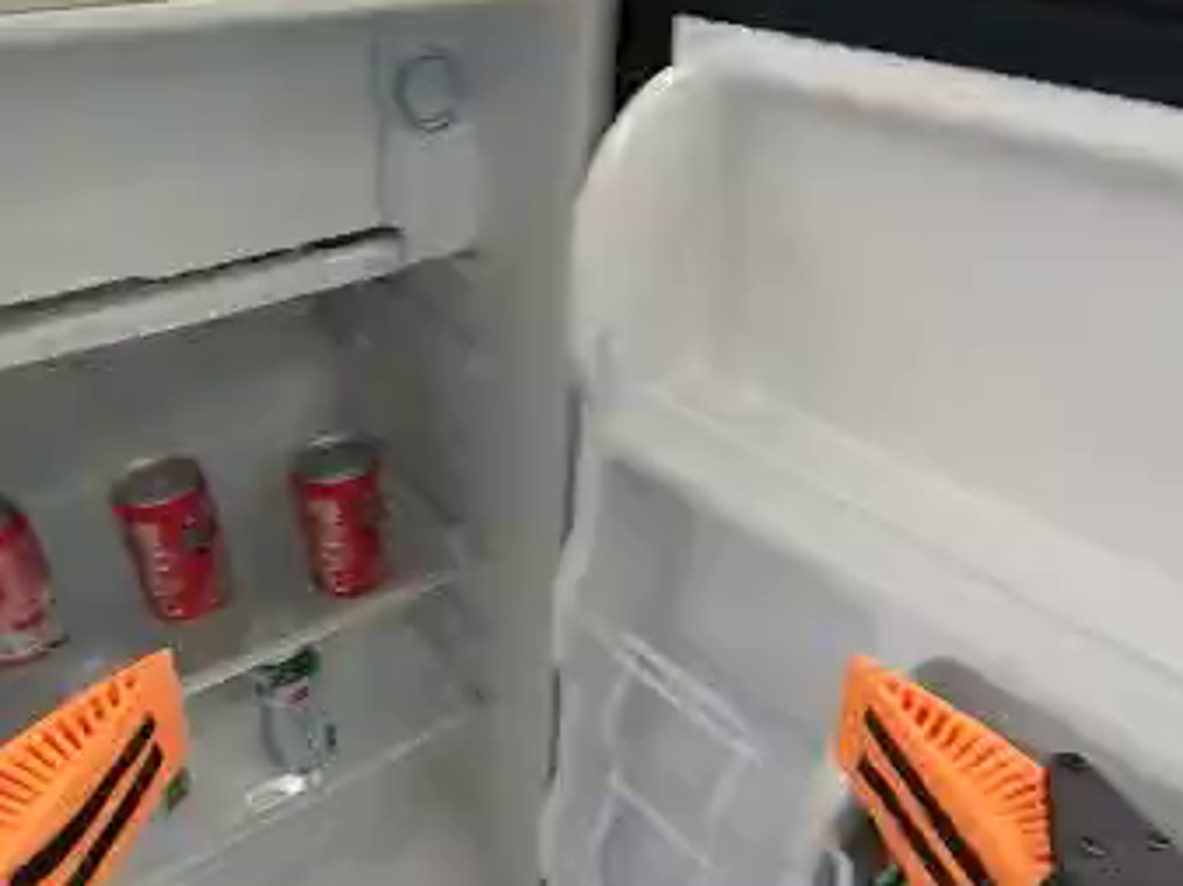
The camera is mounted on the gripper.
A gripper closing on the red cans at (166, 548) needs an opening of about 5.4 cm.
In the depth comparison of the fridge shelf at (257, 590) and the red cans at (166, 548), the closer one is the red cans.
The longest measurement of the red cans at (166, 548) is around 11.1 cm.
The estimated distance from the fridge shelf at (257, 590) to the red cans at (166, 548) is 10.2 cm.
